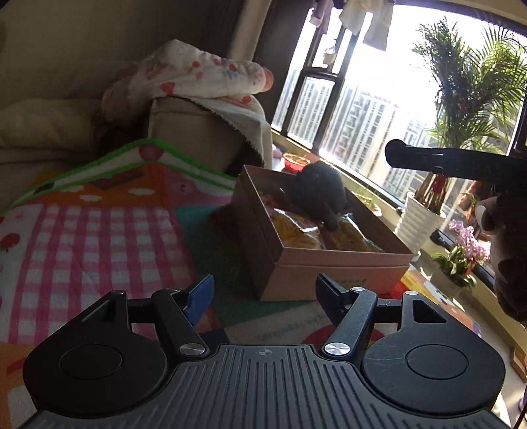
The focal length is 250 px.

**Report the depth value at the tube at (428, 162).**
5.8 inches

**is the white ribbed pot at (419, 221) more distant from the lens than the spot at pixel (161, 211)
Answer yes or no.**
Yes

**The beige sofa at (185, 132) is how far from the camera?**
16.1 inches

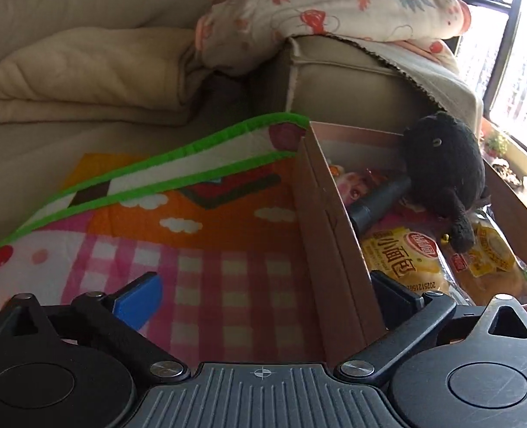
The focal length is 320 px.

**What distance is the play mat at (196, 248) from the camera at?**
9.0 inches

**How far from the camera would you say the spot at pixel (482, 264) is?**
7.4 inches

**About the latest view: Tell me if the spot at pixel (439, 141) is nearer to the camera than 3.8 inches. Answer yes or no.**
No

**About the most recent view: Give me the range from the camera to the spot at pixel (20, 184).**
13.9 inches

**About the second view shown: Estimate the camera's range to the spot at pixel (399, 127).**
12.8 inches

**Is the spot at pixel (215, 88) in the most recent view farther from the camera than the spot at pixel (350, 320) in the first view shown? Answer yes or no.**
Yes

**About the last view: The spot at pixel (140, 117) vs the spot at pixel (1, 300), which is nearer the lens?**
The spot at pixel (1, 300)

